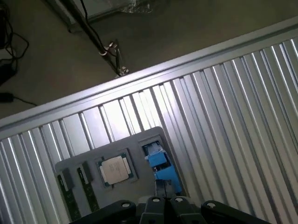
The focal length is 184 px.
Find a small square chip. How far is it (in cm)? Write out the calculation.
Pixel: (115, 170)
Edge pixels: (101, 175), (128, 166)
Apparent size = √((128 - 101)² + (175 - 166)²) = 28 px
Physical size ≈ 4.9 cm
Depth = focal length × physical size / apparent size = 184 × 4.9 / 28 = 32.2 cm
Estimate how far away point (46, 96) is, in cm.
117.7
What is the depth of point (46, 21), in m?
1.210
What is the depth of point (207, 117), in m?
0.339
